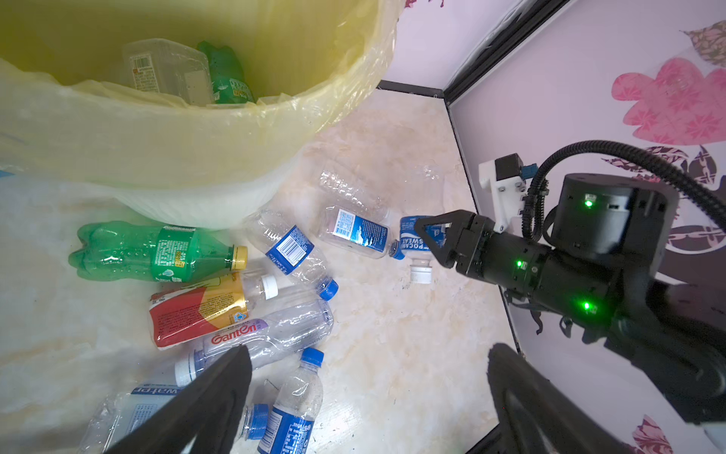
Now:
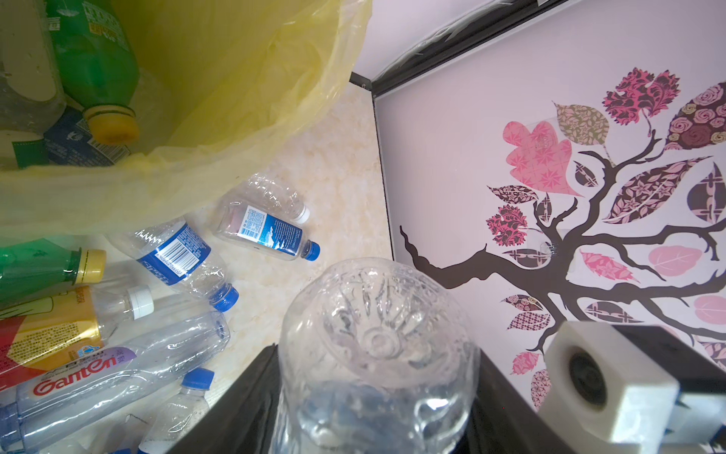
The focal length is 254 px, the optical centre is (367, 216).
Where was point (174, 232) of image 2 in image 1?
[288, 230]
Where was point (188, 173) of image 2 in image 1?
[278, 113]
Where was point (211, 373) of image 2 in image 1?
[321, 354]
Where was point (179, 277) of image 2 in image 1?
[293, 266]
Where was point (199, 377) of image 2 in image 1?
[313, 354]
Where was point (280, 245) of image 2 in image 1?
[369, 242]
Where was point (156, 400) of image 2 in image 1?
[283, 371]
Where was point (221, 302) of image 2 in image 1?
[324, 291]
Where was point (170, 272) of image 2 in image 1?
[287, 262]
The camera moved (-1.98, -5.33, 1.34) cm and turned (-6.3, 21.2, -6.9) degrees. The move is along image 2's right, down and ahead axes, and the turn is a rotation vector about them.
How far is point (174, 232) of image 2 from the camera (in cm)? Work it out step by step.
Same point in image 1: (288, 230)
Lens distortion: small
Without the rotation = (288, 230) rotated by (6.3, -21.2, 6.9) degrees = (165, 183)
Disparity in y = 183 - 232 = -49 px
Pixels from centre = 183 - 216 = -33 px
Depth = (focal length · move down - pixels from centre · move ahead) / disparity = (254 · (-5.33) - (-33) · 1.34) / (-49) = (-1353.82 - (-44.22)) / (-49) = -1309.6 / (-49) = 26.7 cm
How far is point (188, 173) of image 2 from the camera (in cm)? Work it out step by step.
Same point in image 1: (278, 113)
Lens distortion: small
Without the rotation = (278, 113) rotated by (6.3, -21.2, 6.9) degrees = (160, 29)
Disparity in y = 29 - 173 = -144 px
Pixels from centre = 29 - 216 = -187 px
Depth = (focal length · move down - pixels from centre · move ahead) / disparity = (254 · (-5.33) - (-187) · 1.34) / (-144) = (-1353.82 - (-250.58)) / (-144) = -1103.24 / (-144) = 7.7 cm
